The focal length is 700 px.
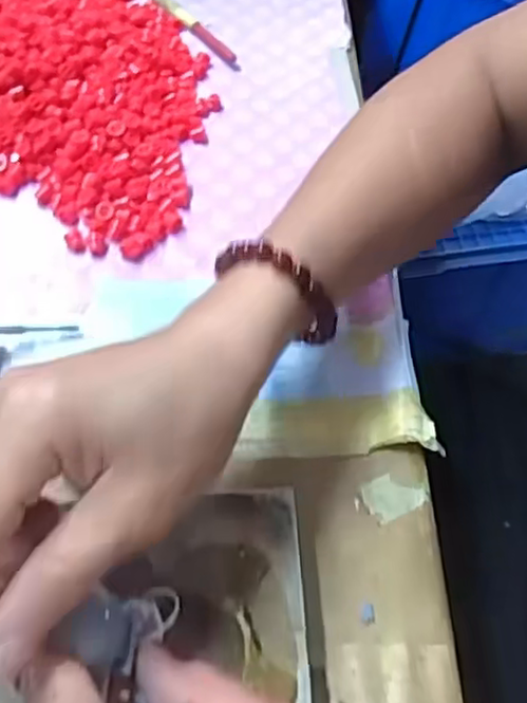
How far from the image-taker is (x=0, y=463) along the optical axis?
19.8 centimetres

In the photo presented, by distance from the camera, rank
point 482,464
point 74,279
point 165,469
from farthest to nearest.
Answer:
point 482,464
point 74,279
point 165,469

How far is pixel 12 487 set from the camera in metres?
0.198

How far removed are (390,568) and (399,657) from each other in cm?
3.0

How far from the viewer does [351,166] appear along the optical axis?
28.6 centimetres

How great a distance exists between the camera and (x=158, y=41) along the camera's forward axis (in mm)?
426

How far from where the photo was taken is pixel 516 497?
381mm

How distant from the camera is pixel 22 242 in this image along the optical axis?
36.3 cm

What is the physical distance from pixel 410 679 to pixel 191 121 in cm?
29.0

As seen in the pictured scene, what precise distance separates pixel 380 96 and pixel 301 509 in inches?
7.17

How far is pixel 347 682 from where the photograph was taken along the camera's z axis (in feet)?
0.946

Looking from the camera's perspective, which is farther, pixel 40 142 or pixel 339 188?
pixel 40 142

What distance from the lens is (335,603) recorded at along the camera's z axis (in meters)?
0.299

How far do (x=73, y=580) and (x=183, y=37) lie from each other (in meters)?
0.347

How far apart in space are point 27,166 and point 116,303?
101 millimetres

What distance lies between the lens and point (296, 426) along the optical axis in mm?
327

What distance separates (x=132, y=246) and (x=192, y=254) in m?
0.031

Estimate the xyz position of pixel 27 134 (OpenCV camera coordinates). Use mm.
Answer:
(-131, -120, 376)

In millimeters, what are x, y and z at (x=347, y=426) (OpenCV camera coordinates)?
(38, 31, 327)

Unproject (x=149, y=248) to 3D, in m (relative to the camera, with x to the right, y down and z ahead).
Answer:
(-0.059, -0.054, 0.360)

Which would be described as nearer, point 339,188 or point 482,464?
point 339,188

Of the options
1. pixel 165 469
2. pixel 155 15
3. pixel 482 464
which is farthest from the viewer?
pixel 155 15
